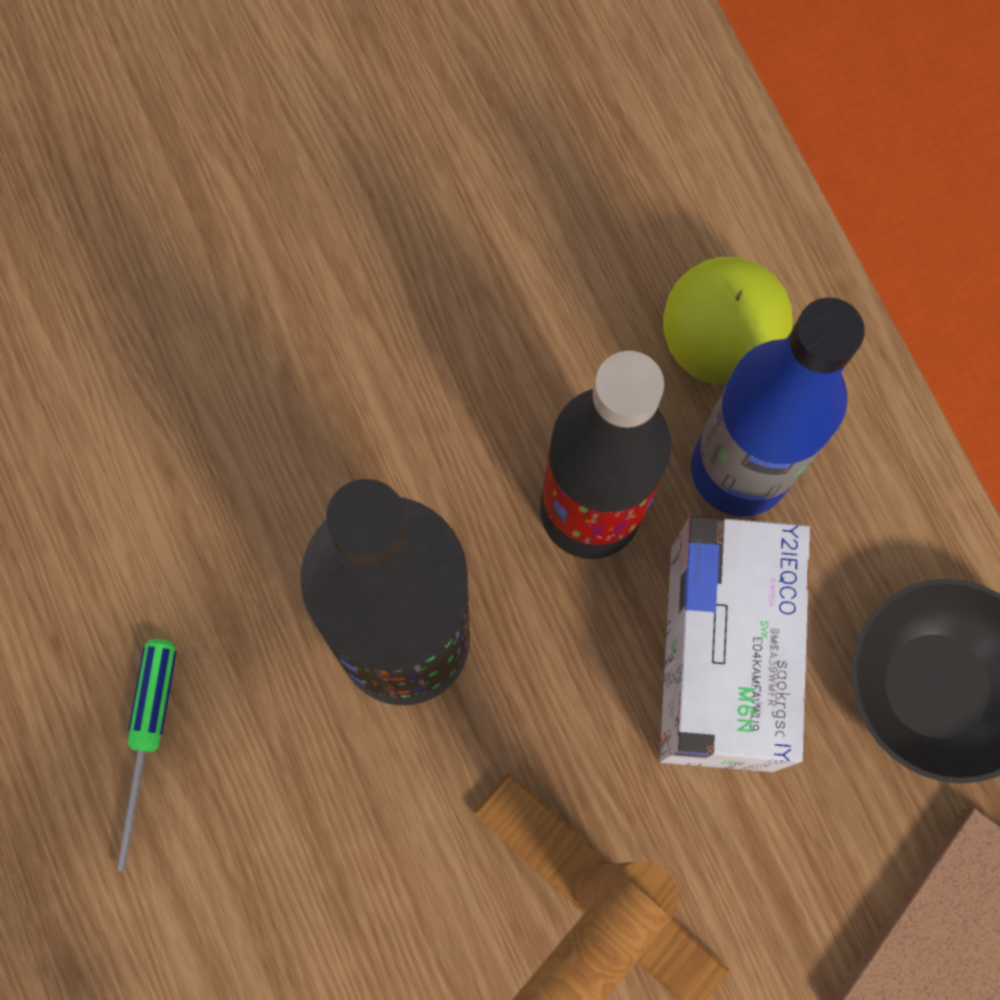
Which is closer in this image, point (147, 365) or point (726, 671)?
point (726, 671)

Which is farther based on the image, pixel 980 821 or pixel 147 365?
pixel 147 365

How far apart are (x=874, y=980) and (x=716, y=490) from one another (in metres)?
0.278

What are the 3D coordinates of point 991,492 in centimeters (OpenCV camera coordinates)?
(60.1, -0.9, 181.0)

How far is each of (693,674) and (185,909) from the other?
30.8 centimetres

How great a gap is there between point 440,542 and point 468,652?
8.25 inches

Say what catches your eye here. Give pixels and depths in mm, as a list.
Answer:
- box (736, 645): 772 mm

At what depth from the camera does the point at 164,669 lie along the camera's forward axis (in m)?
0.829

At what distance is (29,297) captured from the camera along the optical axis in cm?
89.9

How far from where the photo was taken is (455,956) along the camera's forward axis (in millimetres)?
809

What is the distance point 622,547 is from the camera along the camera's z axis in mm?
861

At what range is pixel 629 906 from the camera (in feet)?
1.901

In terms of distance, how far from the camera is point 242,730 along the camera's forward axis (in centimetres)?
83.7

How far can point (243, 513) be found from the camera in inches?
34.18

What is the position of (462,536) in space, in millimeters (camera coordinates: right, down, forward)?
(-22, 21, 867)

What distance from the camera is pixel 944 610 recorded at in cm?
84.6

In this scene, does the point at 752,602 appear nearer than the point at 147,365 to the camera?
Yes

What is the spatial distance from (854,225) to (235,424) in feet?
4.010
